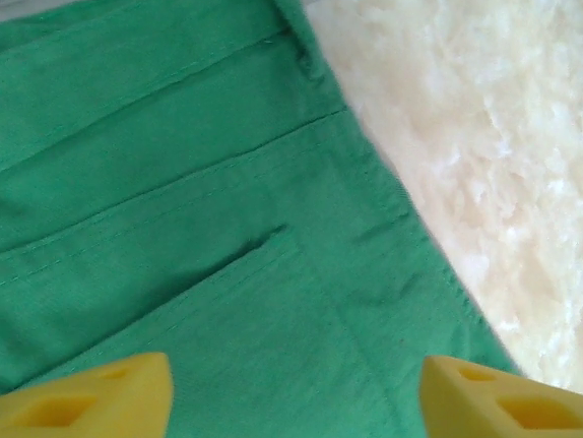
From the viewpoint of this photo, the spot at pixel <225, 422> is 16.9 centimeters away.
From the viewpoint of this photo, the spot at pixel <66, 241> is 14.7 centimeters away.
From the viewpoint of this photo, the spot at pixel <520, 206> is 26.7 centimeters away.
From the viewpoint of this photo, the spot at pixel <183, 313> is 16.2 centimeters away.
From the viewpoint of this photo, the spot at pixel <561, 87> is 28.8 centimeters away.
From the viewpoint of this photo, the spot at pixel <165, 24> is 16.9 centimeters away.
